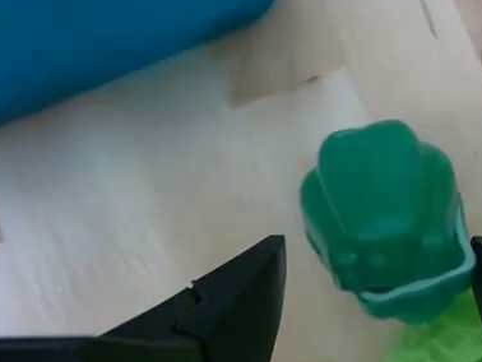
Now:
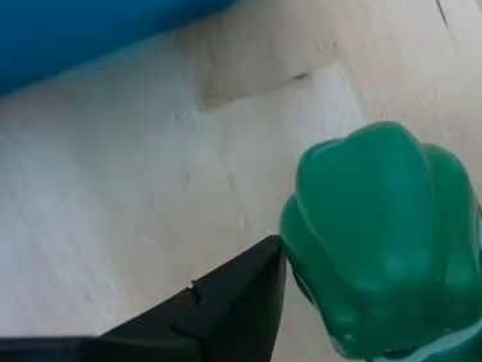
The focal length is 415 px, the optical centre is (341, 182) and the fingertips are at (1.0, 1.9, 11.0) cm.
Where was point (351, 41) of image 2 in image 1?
[354, 50]
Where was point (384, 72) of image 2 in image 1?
[382, 76]
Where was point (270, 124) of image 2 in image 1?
[288, 119]
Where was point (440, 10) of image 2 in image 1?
[430, 23]
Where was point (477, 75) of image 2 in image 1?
[461, 79]
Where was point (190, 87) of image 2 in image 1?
[223, 88]
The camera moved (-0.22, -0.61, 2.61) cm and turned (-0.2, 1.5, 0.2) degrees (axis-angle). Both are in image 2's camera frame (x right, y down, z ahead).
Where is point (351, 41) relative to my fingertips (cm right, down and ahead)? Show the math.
Match in image 1: (354, 50)
Lens distortion: small
Corrected for the turn = (354, 50) rotated by (0.2, -1.5, -0.2) degrees = (343, 48)
Shift in x = 343 − 351 = -8 px, too small to triangulate
Estimated depth ≈ 13.2 cm
Right of the camera = (x − centre x) × depth ÷ focal length = (351 − 341) × 13.2 ÷ 415 = 0.3 cm
Down from the camera = (y − centre y) × depth ÷ focal length = (41 − 182) × 13.2 ÷ 415 = -4.5 cm
From the fingertips = (right, down, depth) − fingertips = (0.3, -4.5, 13.2) − (1.0, 1.9, 11.0) = (-0.7, -6.4, 2.2) cm
If I closed now, would that point be between the fingertips? no
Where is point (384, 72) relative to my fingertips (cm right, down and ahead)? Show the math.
Match in image 1: (382, 76)
Lens distortion: small
Corrected for the turn = (382, 76) rotated by (0.2, -1.5, -0.2) degrees = (371, 75)
Shift in x = 371 − 384 = -13 px
Pixels from centre = 371 − 341 = 30 px
Depth = (focal length × move right − pixels from centre × move ahead) ÷ shift = (415 × (-0.22) − 30 × 2.61) ÷ (-13) = (-91.3 − 78.3) ÷ (-13) = -169.6 ÷ (-13) = 13.0 cm
Right of the camera = (x − centre x) × depth ÷ focal length = (384 − 341) × 13.0 ÷ 415 = 1.3 cm
Down from the camera = (y − centre y) × depth ÷ focal length = (72 − 182) × 13.0 ÷ 415 = -3.4 cm
From the fingertips = (right, down, depth) − fingertips = (1.3, -3.4, 13.0) − (1.0, 1.9, 11.0) = (0.3, -5.3, 2.0) cm
If I closed now, would that point be between the fingertips? no
